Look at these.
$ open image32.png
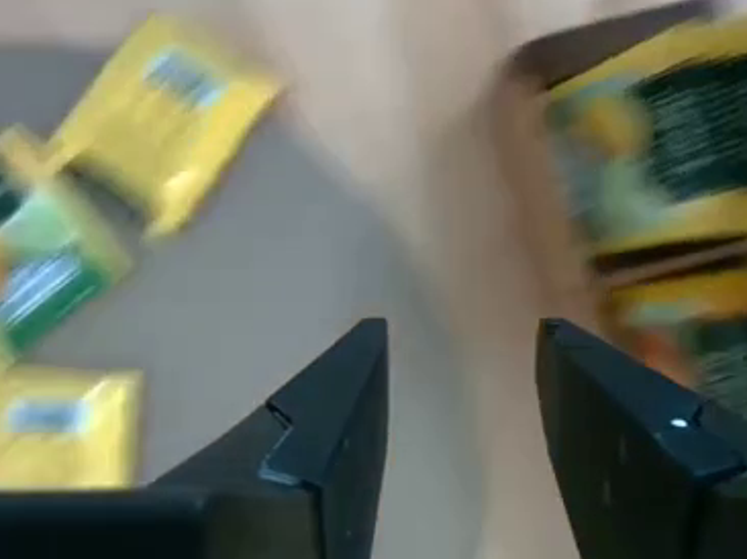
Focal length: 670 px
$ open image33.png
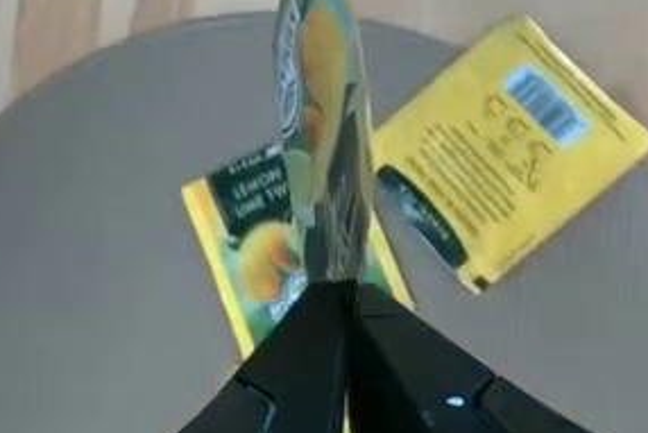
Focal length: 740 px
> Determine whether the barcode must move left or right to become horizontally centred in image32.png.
right
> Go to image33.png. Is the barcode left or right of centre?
right
